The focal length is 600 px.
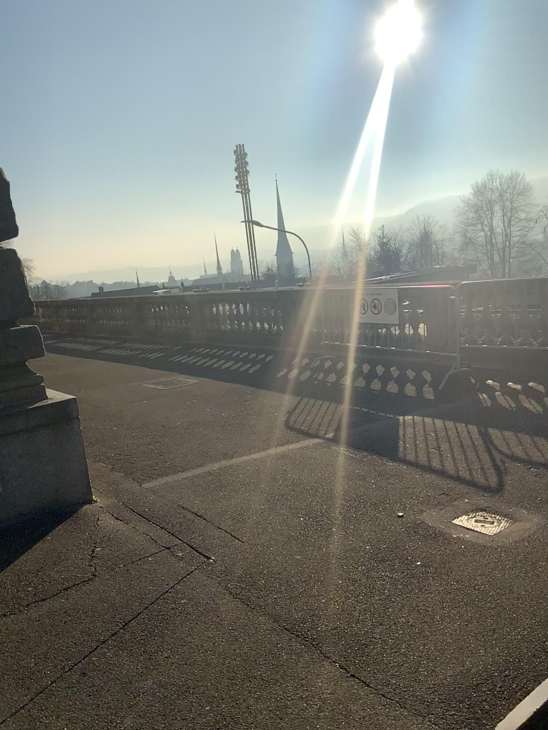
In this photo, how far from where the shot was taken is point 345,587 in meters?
2.77

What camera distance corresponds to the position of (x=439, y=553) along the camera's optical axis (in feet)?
9.87

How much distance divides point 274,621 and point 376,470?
6.44 feet

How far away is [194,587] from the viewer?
9.41 feet

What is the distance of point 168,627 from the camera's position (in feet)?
8.37

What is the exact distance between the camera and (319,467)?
4406 millimetres

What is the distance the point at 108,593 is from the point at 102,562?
330 millimetres

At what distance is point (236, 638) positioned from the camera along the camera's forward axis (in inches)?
96.1

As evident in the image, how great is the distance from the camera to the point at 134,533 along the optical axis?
11.4 ft

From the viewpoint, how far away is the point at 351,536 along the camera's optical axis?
3.27 meters

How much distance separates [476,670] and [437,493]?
5.46 ft

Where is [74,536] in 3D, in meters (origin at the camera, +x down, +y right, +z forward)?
(1.03, -1.14, 3.47)

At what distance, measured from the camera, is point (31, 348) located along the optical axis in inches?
153

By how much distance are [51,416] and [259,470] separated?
1.50m

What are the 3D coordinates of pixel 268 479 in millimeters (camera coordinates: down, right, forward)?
(854, -31, 4215)

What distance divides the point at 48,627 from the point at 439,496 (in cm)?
230

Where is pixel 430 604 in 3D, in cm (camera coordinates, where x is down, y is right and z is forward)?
(106, 68, 258)
